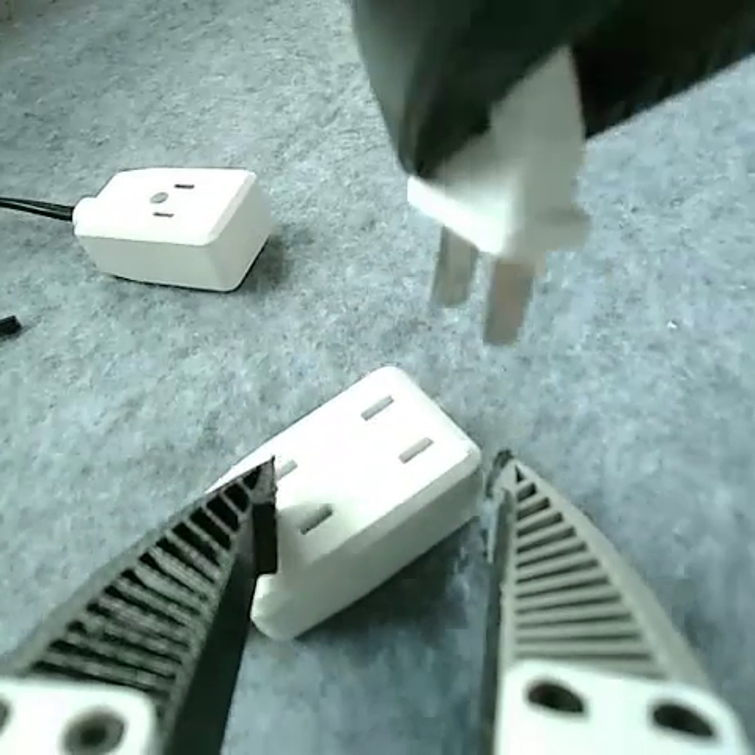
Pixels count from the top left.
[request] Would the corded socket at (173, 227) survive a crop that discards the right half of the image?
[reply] Yes.
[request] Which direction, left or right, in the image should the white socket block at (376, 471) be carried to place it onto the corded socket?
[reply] Left.
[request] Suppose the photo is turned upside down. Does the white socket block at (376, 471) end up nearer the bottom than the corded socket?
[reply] No.
